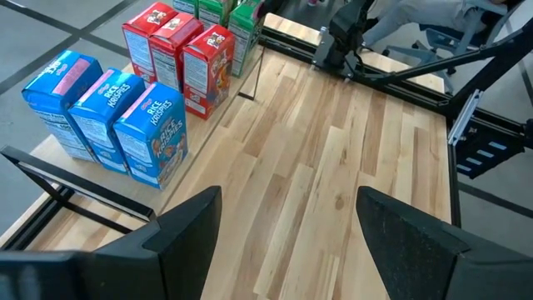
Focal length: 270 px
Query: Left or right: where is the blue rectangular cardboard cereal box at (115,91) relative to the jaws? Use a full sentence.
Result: In this image, the blue rectangular cardboard cereal box at (115,91) sits on the gripper's left.
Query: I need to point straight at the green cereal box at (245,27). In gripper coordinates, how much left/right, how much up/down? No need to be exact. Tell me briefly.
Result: It's 5cm left and 10cm up in the gripper's frame.
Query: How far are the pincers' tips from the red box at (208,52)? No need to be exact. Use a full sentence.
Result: From the fingertips, the distance to the red box at (208,52) comes to 29cm.
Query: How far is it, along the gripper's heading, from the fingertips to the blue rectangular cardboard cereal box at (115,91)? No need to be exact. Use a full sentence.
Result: Along the gripper's pointing direction, the blue rectangular cardboard cereal box at (115,91) lies ahead of the fingertips by 19cm.
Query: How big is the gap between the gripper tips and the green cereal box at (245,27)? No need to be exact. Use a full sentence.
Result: Right now, the green cereal box at (245,27) is 38cm from the gripper tips.
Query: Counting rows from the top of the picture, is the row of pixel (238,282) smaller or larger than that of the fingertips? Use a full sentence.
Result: The row number is larger for pixel (238,282).
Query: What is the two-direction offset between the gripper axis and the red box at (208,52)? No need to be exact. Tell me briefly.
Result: It's 9cm left and 6cm up.
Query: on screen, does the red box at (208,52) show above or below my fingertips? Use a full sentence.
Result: The red box at (208,52) appears above the fingertips in the image.
